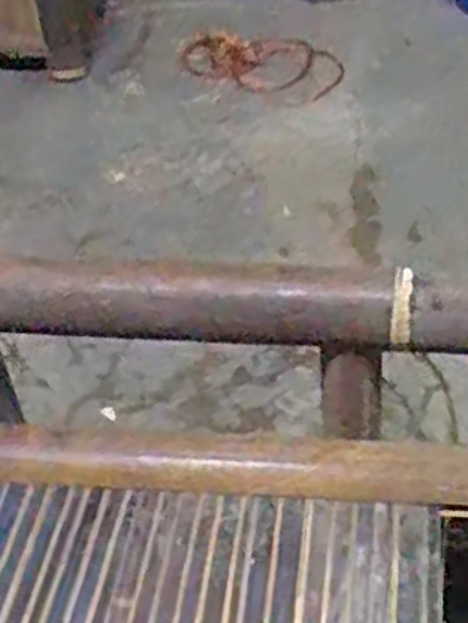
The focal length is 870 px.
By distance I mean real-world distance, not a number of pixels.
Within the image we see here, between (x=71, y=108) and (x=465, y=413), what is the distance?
0.996m

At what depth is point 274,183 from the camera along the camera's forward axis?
4.673 ft

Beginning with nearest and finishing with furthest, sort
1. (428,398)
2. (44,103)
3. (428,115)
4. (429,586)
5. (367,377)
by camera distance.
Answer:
(429,586)
(367,377)
(428,398)
(428,115)
(44,103)

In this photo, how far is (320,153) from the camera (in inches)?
57.13

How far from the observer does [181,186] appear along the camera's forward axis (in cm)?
147.3

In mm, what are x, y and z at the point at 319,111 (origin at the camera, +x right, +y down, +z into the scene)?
(154, -361, 1553)

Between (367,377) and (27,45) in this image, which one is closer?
(367,377)

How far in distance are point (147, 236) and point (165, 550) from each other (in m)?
0.896

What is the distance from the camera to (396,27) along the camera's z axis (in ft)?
5.610

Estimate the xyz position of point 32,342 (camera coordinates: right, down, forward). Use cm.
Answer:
(-26.6, 4.1, 117.3)

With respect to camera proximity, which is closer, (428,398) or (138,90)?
(428,398)

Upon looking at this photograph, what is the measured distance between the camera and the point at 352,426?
0.655 meters

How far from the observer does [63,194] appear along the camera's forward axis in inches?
58.34

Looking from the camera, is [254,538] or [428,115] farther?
[428,115]

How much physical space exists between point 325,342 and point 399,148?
96.4 centimetres

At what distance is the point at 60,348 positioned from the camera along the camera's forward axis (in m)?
1.176

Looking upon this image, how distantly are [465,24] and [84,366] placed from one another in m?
1.018

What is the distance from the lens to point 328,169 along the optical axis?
1.415 metres

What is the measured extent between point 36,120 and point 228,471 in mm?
1202

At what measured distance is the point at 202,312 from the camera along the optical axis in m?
0.620

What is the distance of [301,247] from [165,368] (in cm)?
31.8

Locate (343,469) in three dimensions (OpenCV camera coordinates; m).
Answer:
(0.080, 0.116, 0.635)

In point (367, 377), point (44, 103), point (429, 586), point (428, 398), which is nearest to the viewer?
point (429, 586)
